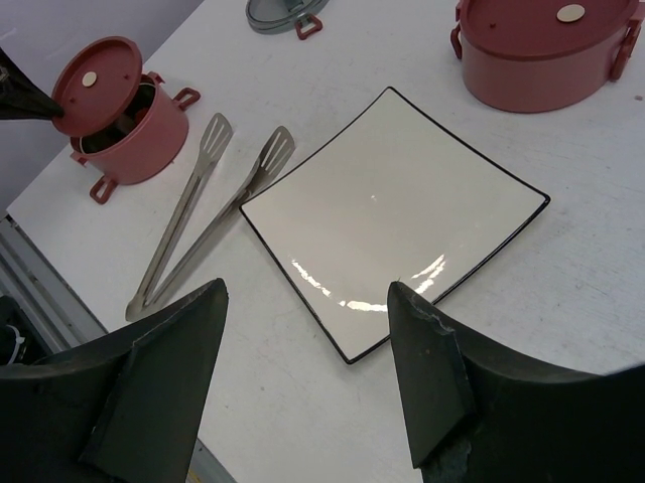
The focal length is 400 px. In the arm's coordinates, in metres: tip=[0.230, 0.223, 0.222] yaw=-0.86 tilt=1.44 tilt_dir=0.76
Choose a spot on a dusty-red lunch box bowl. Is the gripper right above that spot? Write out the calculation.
Dusty-red lunch box bowl: pixel (534, 55)
Where the gripper would land: (400, 392)
Offset right in the picture: about 0.152 m
Offset up in the picture: about 0.252 m
Picture right, in the arm's axes = (cos(yaw), sin(yaw)) = (cos(-0.86), sin(-0.86)) = (0.652, -0.758)
Picture up, in the arm's axes = (-sin(yaw), cos(yaw)) = (0.758, 0.652)
Move = offset right * picture right + offset up * picture up = 0.152 * (0.652, -0.758) + 0.252 * (0.758, 0.652) = (0.290, 0.049) m
New position = tip + move = (0.230, 0.223) + (0.290, 0.049) = (0.520, 0.272) m
Distance to move = sqrt(0.290^2 + 0.049^2) = 0.294 m
Lined up (within 0.02 m)? 0.294 >= 0.02, so no
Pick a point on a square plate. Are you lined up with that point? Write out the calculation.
Square plate: pixel (397, 201)
Where the gripper would land: (400, 392)
Offset right in the picture: about 0.016 m
Offset up in the picture: about 0.170 m
Picture right, in the arm's axes = (cos(yaw), sin(yaw)) = (cos(-0.86), sin(-0.86)) = (0.652, -0.758)
Picture up, in the arm's axes = (-sin(yaw), cos(yaw)) = (0.758, 0.652)
Move = offset right * picture right + offset up * picture up = 0.016 * (0.652, -0.758) + 0.170 * (0.758, 0.652) = (0.139, 0.099) m
New position = tip + move = (0.230, 0.223) + (0.139, 0.099) = (0.369, 0.322) m
Distance to move = sqrt(0.139^2 + 0.099^2) = 0.171 m
Lined up (within 0.02 m)? 0.171 >= 0.02, so no
